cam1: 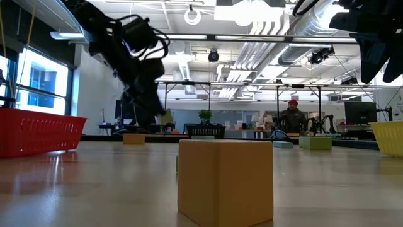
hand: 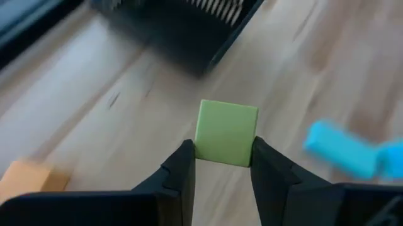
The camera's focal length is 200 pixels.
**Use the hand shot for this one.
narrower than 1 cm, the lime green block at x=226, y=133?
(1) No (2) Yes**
1

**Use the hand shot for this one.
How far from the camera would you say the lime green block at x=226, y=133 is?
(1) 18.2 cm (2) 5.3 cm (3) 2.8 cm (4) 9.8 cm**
4

